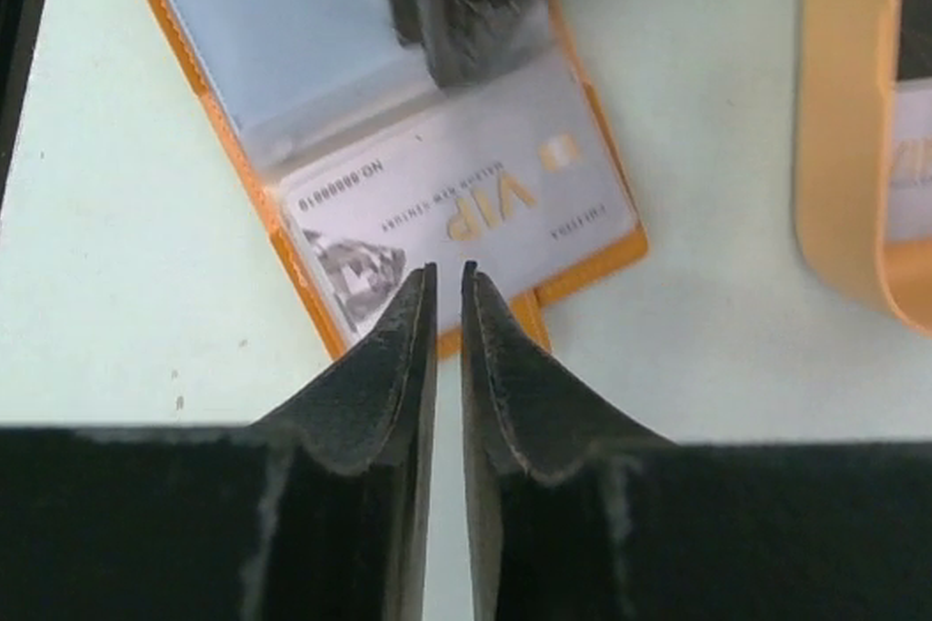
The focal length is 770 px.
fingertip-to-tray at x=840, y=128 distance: 0.149 meters
